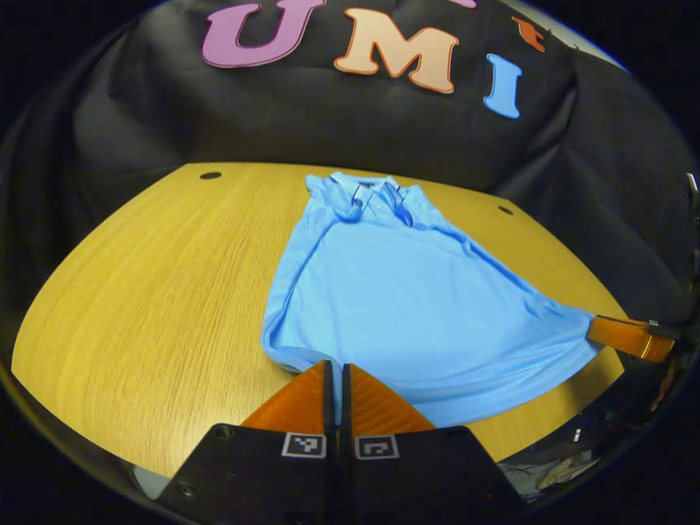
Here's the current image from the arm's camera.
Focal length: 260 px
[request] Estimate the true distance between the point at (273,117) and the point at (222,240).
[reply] about 0.438 m
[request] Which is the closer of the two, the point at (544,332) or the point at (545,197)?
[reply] the point at (544,332)
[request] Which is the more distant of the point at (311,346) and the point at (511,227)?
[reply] the point at (511,227)
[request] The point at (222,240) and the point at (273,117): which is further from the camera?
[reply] the point at (273,117)
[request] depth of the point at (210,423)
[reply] about 0.128 m
